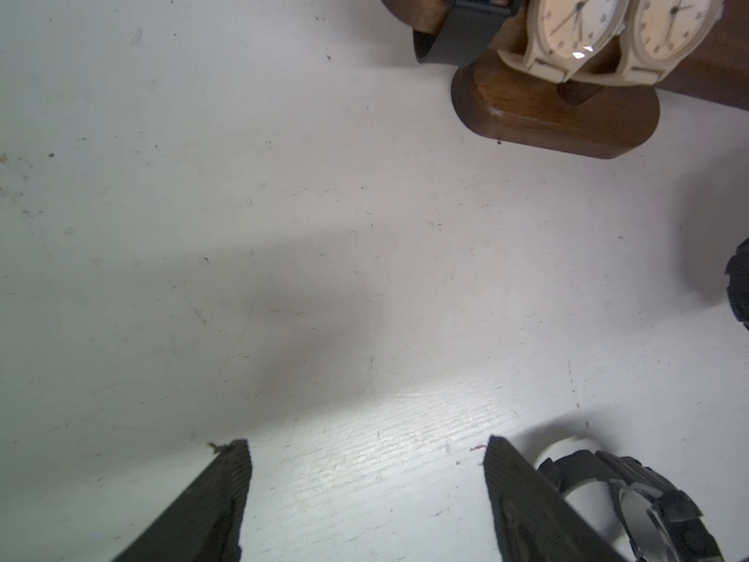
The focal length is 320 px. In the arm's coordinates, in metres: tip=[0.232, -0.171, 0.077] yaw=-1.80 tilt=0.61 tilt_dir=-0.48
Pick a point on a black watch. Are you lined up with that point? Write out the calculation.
Black watch: pixel (475, 18)
Spot straight below the gripper: (347, 398)
Error right in the picture ≈ 0.035 m
Error up in the picture ≈ 0.132 m
Picture right, in the arm's axes = (cos(yaw), sin(yaw)) = (cos(-1.80), sin(-1.80)) = (-0.227, -0.974)
Picture up, in the arm's axes = (-sin(yaw), cos(yaw)) = (0.974, -0.227)
Move = error right × picture right + error up × picture up = 0.035 × (-0.227, -0.974) + 0.132 × (0.974, -0.227) = (0.121, -0.064) m
New position = tip + move = (0.232, -0.171) + (0.121, -0.064) = (0.353, -0.235) m
Distance to move = √(0.121² + (-0.064)²) = 0.137 m
Lined up (within 0.02 m)? 0.137 ≥ 0.02, so no
